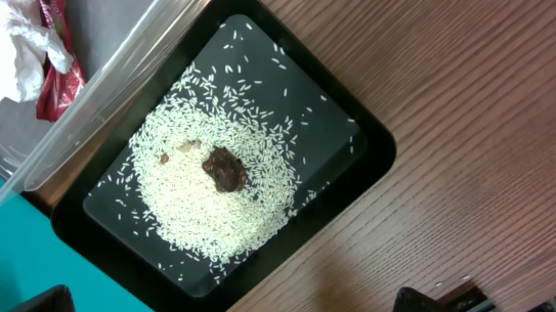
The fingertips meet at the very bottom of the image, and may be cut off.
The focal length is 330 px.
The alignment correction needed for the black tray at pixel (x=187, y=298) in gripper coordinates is 2 in to the left and 8 in down.
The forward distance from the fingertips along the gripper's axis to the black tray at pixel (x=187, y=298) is 8 in.
